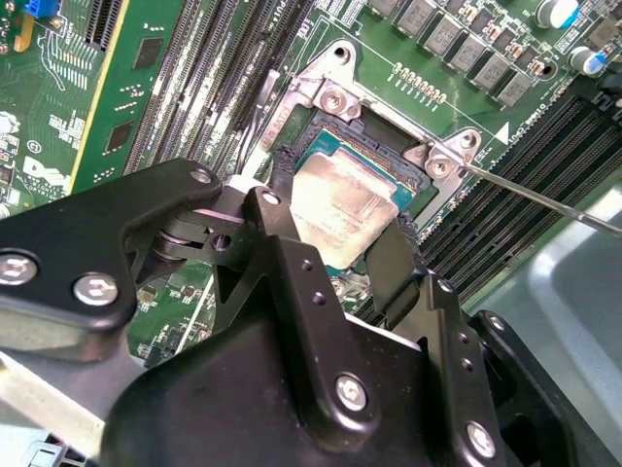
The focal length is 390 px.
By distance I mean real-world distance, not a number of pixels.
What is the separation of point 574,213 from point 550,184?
0.058m

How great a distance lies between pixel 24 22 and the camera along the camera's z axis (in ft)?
0.373

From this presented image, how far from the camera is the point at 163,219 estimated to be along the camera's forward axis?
89 mm

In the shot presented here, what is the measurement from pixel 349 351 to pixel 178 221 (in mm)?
55

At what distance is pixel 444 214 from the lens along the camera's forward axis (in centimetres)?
15.9

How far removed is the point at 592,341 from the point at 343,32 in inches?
5.40

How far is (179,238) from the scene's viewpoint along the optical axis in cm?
10.1

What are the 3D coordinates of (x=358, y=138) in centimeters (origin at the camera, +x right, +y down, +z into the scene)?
(1.7, -3.3, 13.9)

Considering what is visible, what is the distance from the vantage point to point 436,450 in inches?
2.61

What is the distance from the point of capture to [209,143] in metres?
0.141

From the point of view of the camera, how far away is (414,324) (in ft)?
0.346

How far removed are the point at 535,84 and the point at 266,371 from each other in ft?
0.424

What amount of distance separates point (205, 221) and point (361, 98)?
67 mm

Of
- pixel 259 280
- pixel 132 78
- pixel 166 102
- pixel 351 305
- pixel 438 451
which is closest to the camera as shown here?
pixel 438 451

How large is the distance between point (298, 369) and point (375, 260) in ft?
0.288

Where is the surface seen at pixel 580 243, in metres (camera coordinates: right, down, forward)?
(0.113, 0.005, 0.158)

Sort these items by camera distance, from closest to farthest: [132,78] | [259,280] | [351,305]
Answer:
[259,280], [132,78], [351,305]

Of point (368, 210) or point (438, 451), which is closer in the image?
point (438, 451)

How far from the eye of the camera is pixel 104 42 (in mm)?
116

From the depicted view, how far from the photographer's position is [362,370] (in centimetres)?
6.6

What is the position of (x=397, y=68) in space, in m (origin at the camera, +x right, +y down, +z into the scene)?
(0.029, -0.054, 0.128)

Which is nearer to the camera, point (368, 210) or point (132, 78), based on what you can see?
point (132, 78)

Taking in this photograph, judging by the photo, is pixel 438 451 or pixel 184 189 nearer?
pixel 438 451
